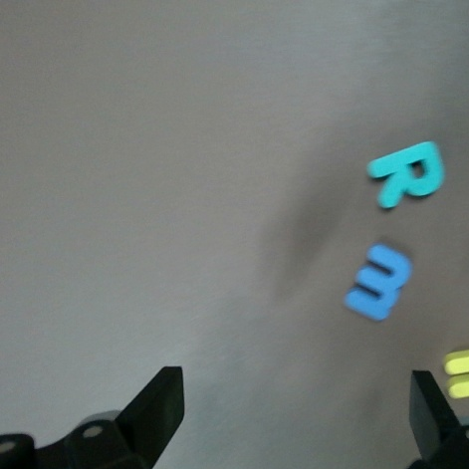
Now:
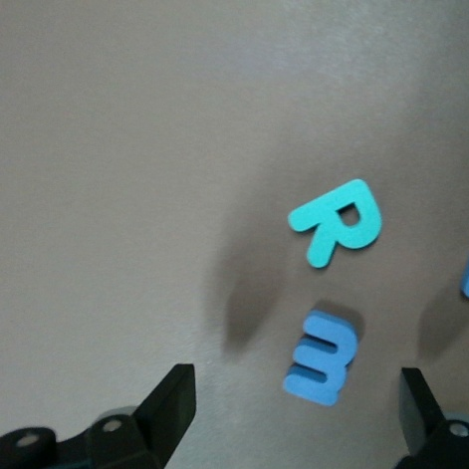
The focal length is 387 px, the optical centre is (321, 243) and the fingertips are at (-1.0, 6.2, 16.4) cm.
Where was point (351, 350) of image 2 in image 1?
[405, 276]
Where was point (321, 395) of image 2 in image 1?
[375, 311]
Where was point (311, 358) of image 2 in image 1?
[370, 280]
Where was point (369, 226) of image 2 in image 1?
[432, 180]
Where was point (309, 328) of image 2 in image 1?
[372, 256]
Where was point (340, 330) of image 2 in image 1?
[397, 259]
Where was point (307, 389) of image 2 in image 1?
[364, 305]
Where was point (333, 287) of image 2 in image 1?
[396, 225]
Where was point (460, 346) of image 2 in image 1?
out of view
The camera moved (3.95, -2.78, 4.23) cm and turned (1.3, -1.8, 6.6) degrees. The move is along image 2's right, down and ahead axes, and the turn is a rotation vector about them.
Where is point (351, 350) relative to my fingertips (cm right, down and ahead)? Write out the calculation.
Same point in image 1: (405, 276)
Lens distortion: small
Without the rotation = (405, 276) rotated by (-1.3, 1.8, -6.6) degrees = (422, 274)
Disparity in y = 274 - 350 = -76 px
Pixels from centre = 274 - 243 = 31 px
Depth = (focal length * move down - pixels from centre * move ahead) / disparity = (387 * (-2.78) - 31 * 4.23) / (-76) = (-1075.86 - 131.13) / (-76) = -1206.99 / (-76) = 15.9 cm
Right of the camera = (x - centre x) * depth / focal length = (351 - 321) * 15.9 / 387 = 1.2 cm
Down from the camera = (y - centre y) * depth / focal length = (350 - 243) * 15.9 / 387 = 4.4 cm
Offset = (right, down, depth) - fingertips = (1.2, 4.4, 15.9) - (-1.0, 6.2, 16.4) = (2.2, -1.8, -0.5) cm
Between the fingers? no
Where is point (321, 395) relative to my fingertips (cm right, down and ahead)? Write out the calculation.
Same point in image 1: (375, 311)
Lens distortion: small
Without the rotation = (375, 311) rotated by (-1.3, 1.8, -6.6) degrees = (396, 313)
Disparity in y = 313 - 395 = -82 px
Pixels from centre = 313 - 243 = 70 px
Depth = (focal length * move down - pixels from centre * move ahead) / disparity = (387 * (-2.78) - 70 * 4.23) / (-82) = (-1075.86 - 296.1) / (-82) = -1371.96 / (-82) = 16.7 cm
Right of the camera = (x - centre x) * depth / focal length = (321 - 321) * 16.7 / 387 = 0.0 cm
Down from the camera = (y - centre y) * depth / focal length = (395 - 243) * 16.7 / 387 = 6.6 cm
Offset = (right, down, depth) - fingertips = (0.0, 6.6, 16.7) - (-1.0, 6.2, 16.4) = (1.0, 0.4, 0.3) cm
Between the fingers? yes
